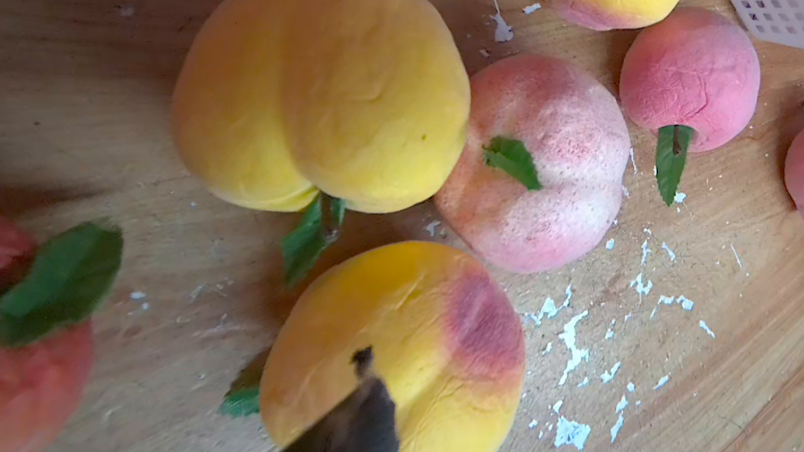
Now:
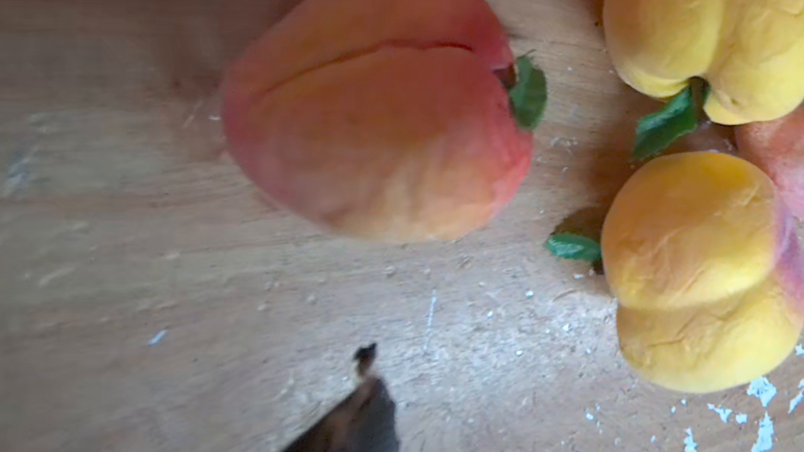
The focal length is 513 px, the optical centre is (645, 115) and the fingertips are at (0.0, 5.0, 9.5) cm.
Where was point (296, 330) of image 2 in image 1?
out of view
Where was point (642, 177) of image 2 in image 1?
[302, 302]
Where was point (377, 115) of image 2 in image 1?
out of view
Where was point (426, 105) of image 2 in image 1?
out of view
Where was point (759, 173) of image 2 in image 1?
[447, 249]
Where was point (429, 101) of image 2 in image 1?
out of view
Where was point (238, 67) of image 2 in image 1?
out of view
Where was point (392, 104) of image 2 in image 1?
out of view
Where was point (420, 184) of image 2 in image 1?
out of view
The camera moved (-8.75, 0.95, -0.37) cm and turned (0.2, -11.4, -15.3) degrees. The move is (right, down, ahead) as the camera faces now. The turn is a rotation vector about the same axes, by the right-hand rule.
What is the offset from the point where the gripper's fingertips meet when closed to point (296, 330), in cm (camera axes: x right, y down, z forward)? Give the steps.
In image 1: out of view, so can't triangulate
Depth ≈ 16.5 cm
Right of the camera ≈ -11.3 cm
Down from the camera ≈ 6.5 cm
From the fingertips = (right, down, depth) − fingertips = (-11.3, 6.5, 16.5) − (0.0, 5.0, 9.5) = (-11.3, 1.5, 7.0) cm
Between the fingers? no
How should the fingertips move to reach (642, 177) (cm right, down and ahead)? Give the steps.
In image 1: (302, 302)
Lens distortion: small
Corrected for the turn = (302, 302) rotated by (-0.2, 11.4, 15.3) degrees = (401, 210)
Parallax in x = 401 − 642 = -241 px
Pixels from centre = 401 − 645 = -244 px
Depth = (focal length × move right − pixels from centre × move ahead) ÷ parallax = (513 × (-8.75) − (-244) × (-0.37)) ÷ (-241) = (-4488.75 − 90.28) ÷ (-241) = -4579.03 ÷ (-241) = 19.0 cm
Right of the camera ≈ -0.1 cm
Down from the camera ≈ 2.1 cm
From the fingertips = (right, down, depth) − fingertips = (-0.1, 2.1, 19.0) − (0.0, 5.0, 9.5) = (-0.1, -2.9, 9.5) cm
Between the fingers? no
